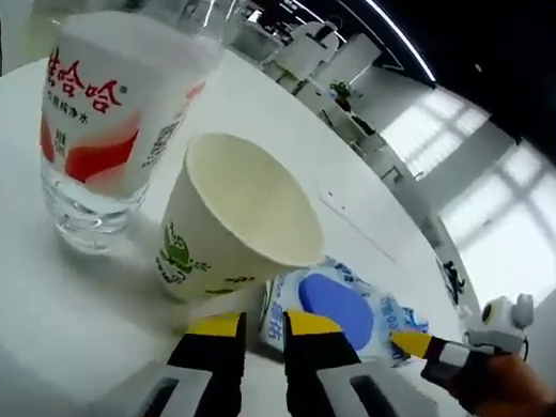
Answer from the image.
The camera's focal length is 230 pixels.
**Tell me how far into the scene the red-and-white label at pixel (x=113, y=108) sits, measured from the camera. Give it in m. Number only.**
0.043

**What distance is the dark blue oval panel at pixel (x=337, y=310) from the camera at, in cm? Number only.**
18.2

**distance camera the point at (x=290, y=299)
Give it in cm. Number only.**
16.5

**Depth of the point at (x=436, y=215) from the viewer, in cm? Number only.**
243.9

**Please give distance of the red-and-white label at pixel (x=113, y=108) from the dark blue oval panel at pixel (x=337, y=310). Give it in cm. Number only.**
20.5

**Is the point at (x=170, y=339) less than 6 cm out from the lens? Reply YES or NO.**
NO

